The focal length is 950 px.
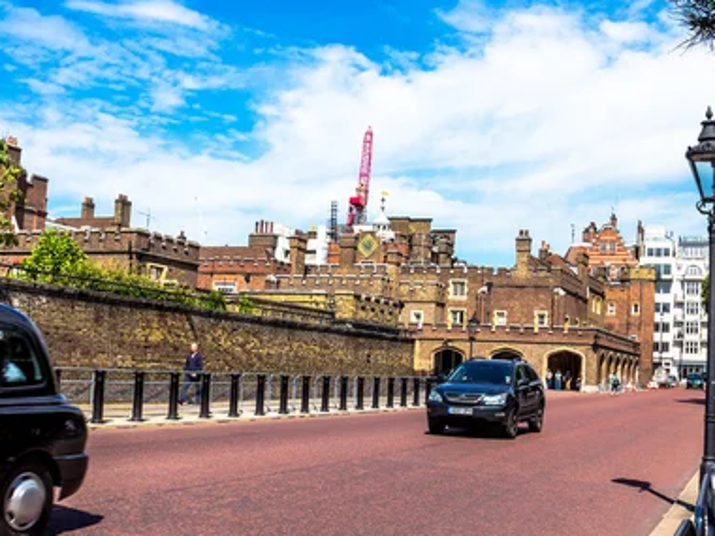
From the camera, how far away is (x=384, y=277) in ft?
237

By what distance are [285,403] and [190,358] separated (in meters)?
3.20

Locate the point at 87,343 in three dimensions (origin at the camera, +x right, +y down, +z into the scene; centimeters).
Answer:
(-778, 217, 2743)

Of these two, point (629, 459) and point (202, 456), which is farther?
point (629, 459)

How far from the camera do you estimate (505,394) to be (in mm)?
19211

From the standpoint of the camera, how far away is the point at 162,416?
21271 mm

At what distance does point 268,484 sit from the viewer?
36.2 ft

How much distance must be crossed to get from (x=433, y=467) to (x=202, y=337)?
2037 cm

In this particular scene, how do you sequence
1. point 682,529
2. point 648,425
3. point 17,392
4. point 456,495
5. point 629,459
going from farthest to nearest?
point 648,425, point 629,459, point 456,495, point 17,392, point 682,529

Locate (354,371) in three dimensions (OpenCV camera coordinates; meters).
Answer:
(-0.14, 5.07, 46.58)

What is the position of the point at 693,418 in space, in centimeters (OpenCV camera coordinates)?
(1174, 526, 3327)

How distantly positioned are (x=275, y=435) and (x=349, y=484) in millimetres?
6868

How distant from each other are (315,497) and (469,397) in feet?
31.0

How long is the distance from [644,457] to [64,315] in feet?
53.6

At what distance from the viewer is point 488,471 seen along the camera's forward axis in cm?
1358

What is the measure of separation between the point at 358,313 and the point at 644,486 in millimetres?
39366

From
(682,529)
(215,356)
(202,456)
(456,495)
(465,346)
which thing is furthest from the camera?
(465,346)

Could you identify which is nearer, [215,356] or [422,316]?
[215,356]

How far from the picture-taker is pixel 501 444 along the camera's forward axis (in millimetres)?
18130

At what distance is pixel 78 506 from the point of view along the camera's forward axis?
29.0ft

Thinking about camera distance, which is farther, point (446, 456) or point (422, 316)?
point (422, 316)

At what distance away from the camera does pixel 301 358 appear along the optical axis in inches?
1582

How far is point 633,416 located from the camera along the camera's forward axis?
32422 mm
